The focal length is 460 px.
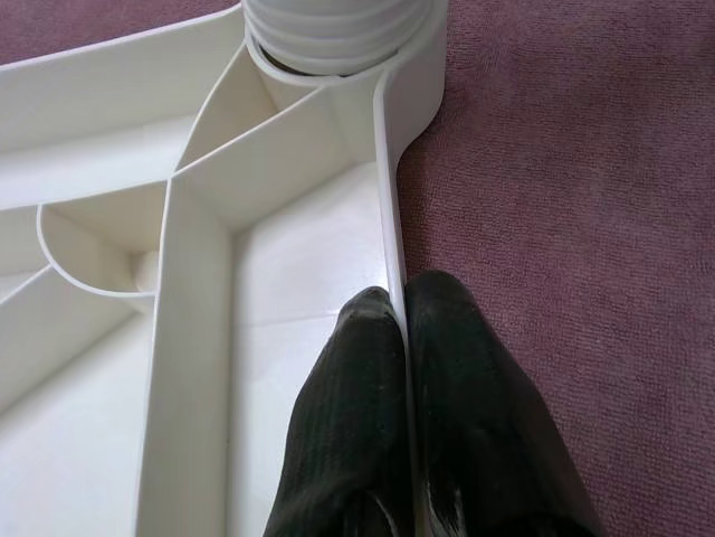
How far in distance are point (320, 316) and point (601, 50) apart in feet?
0.389

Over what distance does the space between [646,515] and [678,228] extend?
6.7cm

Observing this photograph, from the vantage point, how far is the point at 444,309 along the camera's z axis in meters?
0.077

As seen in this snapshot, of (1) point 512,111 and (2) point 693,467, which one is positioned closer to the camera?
(2) point 693,467

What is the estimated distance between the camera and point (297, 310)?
13.6cm

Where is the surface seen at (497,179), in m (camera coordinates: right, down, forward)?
(0.039, -0.025, 0.131)

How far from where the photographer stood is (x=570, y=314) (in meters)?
0.112

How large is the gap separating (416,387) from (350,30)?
86 mm

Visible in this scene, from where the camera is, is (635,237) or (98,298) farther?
(98,298)

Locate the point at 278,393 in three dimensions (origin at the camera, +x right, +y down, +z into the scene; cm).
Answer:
(-2.4, 3.5, 12.7)

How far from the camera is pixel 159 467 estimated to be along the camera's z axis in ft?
0.332

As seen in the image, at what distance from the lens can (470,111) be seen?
14.2 cm

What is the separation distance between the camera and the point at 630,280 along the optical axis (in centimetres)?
11.1

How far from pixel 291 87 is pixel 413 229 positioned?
5.3cm

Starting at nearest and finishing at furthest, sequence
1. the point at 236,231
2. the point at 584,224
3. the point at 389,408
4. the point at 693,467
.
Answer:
the point at 389,408
the point at 693,467
the point at 584,224
the point at 236,231

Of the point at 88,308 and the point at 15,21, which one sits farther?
the point at 15,21

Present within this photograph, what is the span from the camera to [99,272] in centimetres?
14.0

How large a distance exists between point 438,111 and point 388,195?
46mm

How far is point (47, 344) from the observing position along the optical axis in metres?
0.142

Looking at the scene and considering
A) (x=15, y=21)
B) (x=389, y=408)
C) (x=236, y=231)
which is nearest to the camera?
(x=389, y=408)

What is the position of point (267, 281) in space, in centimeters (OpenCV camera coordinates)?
(-3.0, 0.4, 14.2)

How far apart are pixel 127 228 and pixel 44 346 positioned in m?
0.045

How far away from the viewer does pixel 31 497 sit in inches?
5.35
